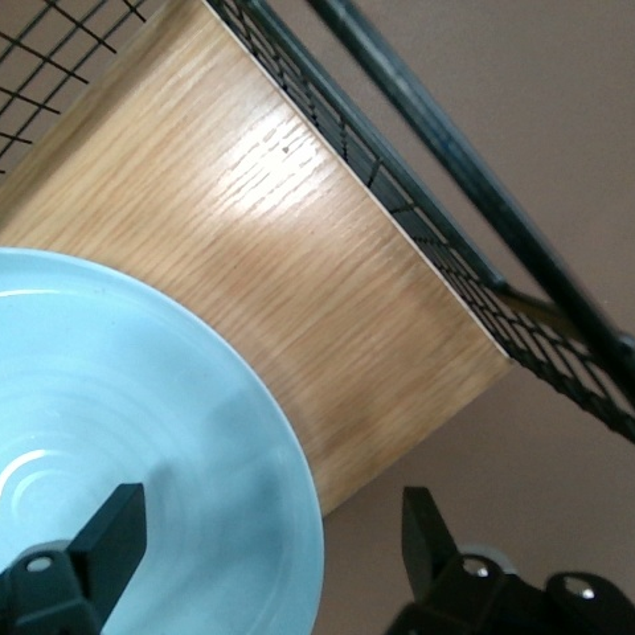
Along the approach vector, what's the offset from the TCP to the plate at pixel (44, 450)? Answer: About 11 mm.
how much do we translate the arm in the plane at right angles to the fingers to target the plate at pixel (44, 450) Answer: Slide 80 mm to the left and 14 mm up.
